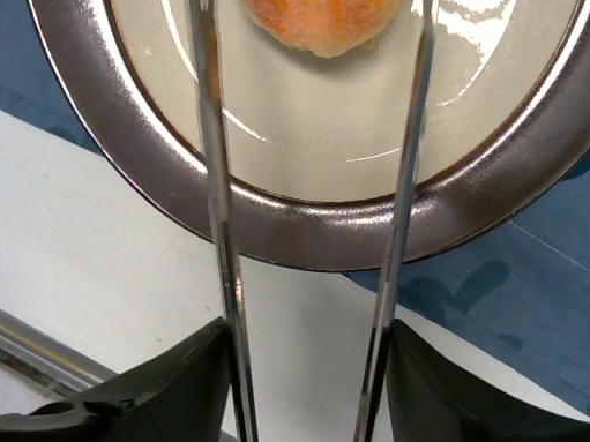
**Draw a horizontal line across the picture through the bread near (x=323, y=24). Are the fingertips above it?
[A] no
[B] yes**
A

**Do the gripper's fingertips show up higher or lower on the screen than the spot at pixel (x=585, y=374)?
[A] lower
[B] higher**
B

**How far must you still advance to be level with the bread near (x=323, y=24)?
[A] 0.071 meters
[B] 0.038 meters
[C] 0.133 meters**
A

